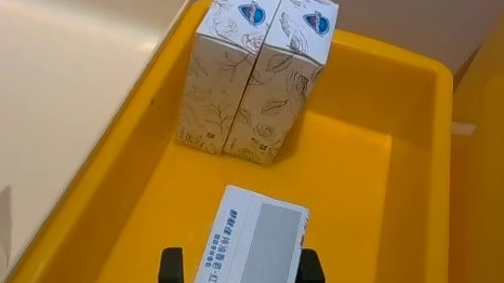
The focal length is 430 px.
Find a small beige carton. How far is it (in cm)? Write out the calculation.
Pixel: (292, 58)
Edges: (254, 66), (311, 89)
Size in the image = √((311 - 254)² + (89 - 66)²) = 61 px
True size ≈ 3.4 cm
Depth = focal length · true size / size in the image = 430 · 3.4 / 61 = 24.0 cm
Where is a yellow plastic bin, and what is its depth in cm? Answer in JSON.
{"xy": [365, 159], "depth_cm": 31.7}
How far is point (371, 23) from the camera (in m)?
0.311
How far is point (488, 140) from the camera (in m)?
0.207
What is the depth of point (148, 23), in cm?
36.4
